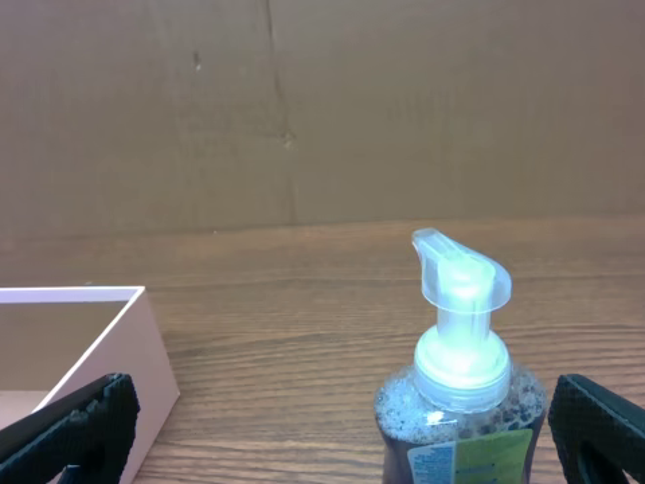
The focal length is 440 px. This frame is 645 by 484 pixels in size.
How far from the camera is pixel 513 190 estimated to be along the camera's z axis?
1.906 ft

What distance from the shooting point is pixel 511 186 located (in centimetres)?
57.9

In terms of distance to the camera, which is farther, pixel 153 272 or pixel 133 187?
pixel 133 187

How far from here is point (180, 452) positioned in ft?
1.019

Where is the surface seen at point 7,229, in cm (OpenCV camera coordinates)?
(-48.3, -2.0, 68.1)

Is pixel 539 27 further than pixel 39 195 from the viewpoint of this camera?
No

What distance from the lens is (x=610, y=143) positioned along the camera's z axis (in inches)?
21.34

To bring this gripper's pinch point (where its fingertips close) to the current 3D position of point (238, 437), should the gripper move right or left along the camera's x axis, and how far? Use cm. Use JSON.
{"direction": "left", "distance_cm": 6.3}

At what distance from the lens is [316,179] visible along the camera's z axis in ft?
1.972

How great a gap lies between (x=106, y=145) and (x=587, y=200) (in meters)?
0.663

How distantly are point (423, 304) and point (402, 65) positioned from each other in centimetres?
29.1

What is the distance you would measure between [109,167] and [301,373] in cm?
43.4

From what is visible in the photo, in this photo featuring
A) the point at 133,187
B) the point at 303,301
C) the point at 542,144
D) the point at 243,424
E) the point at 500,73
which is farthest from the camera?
the point at 133,187

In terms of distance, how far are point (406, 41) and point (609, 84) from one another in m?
0.252

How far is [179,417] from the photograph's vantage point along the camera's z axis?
33.8 cm

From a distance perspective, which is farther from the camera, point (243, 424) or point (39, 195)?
point (39, 195)

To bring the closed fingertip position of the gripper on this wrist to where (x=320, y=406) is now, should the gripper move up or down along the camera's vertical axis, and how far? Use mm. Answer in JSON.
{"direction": "down", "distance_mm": 92}

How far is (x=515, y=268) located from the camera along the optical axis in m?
0.483

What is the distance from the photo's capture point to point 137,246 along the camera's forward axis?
62.8cm

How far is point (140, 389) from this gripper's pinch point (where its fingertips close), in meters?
0.249

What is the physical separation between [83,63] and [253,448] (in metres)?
0.513

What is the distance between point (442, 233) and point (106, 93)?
476 millimetres

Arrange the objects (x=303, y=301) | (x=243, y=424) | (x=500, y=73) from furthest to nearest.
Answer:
(x=500, y=73) > (x=303, y=301) > (x=243, y=424)

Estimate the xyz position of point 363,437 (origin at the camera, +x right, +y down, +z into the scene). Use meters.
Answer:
(0.029, 0.138, 0.306)

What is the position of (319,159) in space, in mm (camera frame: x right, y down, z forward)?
(-4, -111, 588)

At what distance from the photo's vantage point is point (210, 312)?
0.463 meters

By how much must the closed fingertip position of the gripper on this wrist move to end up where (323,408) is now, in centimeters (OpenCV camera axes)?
(-0.2, 9.2, 23.8)
